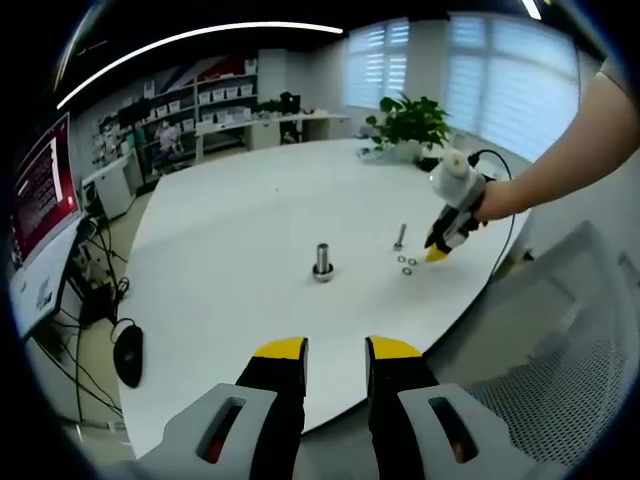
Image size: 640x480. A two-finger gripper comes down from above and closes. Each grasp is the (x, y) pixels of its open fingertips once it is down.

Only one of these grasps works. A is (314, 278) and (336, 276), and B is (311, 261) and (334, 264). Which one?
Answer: B

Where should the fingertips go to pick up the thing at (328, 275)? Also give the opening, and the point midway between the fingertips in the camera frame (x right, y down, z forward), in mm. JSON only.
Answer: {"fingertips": [[310, 260], [335, 260]], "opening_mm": 42, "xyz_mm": [-17, 28, 348]}

